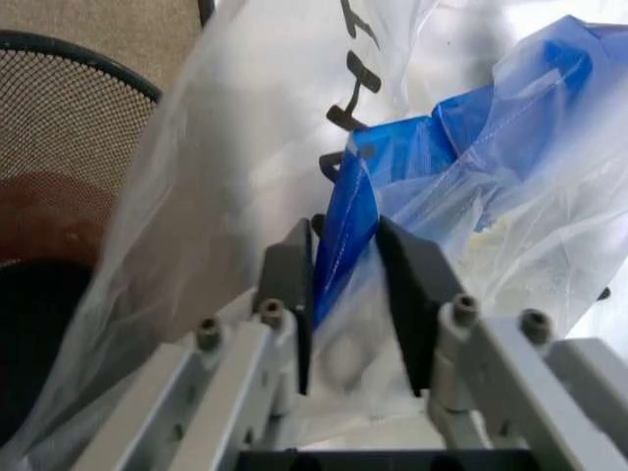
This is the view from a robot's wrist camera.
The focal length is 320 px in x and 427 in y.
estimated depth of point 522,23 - 0.25m
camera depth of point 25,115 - 0.22m
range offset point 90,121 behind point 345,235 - 0.12m
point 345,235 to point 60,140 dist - 0.25m
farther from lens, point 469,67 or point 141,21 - point 141,21
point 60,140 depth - 0.25m
